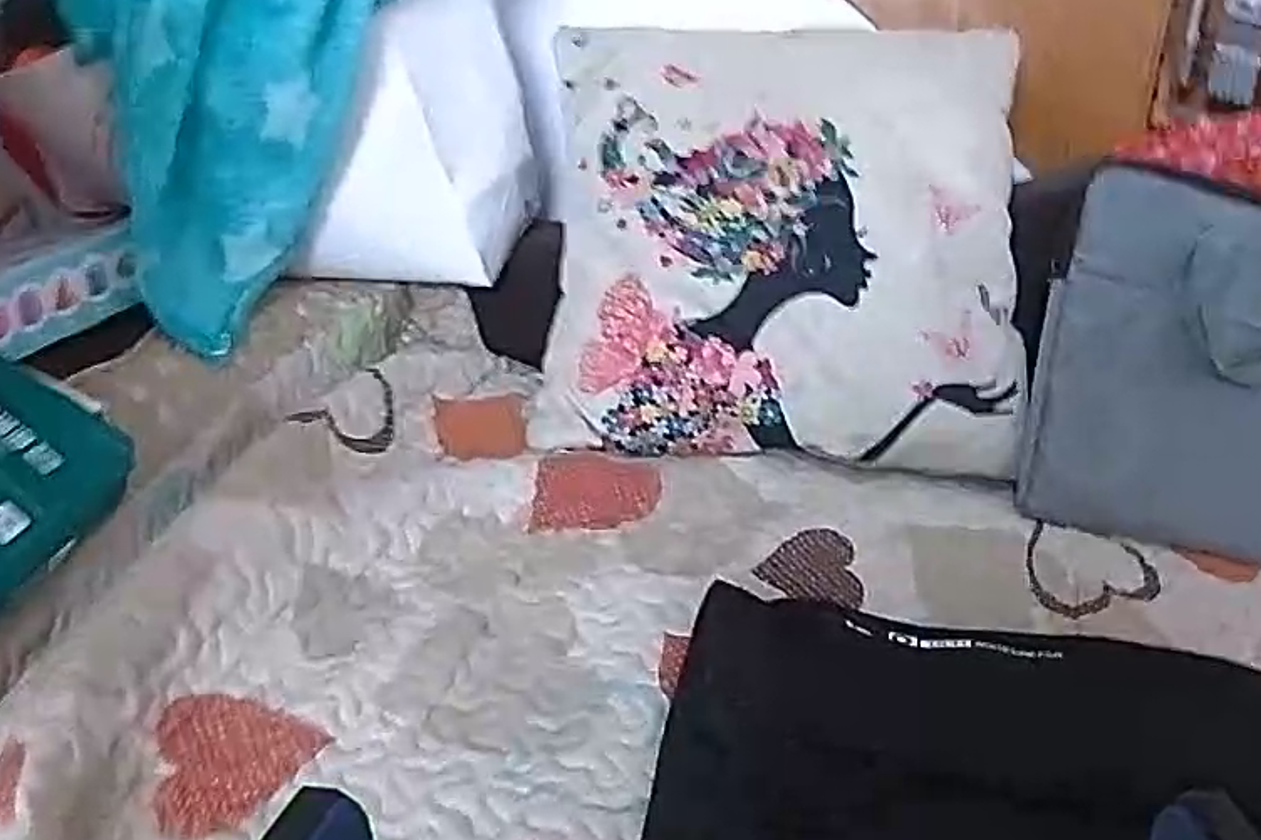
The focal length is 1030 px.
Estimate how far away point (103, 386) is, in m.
0.57
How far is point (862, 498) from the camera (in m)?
0.74
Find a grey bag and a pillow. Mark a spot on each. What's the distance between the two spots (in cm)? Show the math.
Grey bag: at (1248, 368), depth ≈ 72.5 cm
Pillow: at (782, 208), depth ≈ 71.9 cm
Difference in the image plane ≈ 37.4 cm
Depth difference = 72.5 − 71.9 = 0.6 cm
Total distance = √(difference in the image plane² + depth difference²) = √(37.4² + 0.6²) = 37.4 cm
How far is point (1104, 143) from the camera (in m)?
0.86
